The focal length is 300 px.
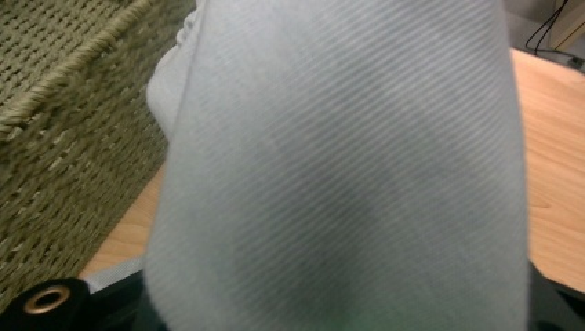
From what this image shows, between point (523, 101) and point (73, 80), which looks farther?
point (523, 101)

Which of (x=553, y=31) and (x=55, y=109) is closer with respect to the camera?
(x=55, y=109)

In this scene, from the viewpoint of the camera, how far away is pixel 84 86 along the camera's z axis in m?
0.144

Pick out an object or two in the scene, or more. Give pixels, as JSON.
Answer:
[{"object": "cloth", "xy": [338, 173]}]

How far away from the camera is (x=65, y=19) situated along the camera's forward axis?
0.303m

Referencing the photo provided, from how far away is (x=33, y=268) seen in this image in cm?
16.4

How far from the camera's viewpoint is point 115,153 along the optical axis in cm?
18.5

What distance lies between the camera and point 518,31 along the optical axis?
128.5 centimetres

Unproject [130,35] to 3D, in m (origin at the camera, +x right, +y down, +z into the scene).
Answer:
(-0.084, -0.067, 0.154)

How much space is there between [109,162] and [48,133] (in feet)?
0.161

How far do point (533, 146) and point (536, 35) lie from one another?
1.362m

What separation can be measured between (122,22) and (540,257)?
323mm

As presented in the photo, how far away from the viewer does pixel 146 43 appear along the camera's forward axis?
0.167m

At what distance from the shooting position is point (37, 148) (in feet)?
0.440

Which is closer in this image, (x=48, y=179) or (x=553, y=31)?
(x=48, y=179)

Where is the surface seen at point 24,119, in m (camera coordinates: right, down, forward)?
(-0.110, -0.019, 0.123)

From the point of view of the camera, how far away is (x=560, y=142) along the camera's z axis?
0.280 meters

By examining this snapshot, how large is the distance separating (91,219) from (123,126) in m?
0.065
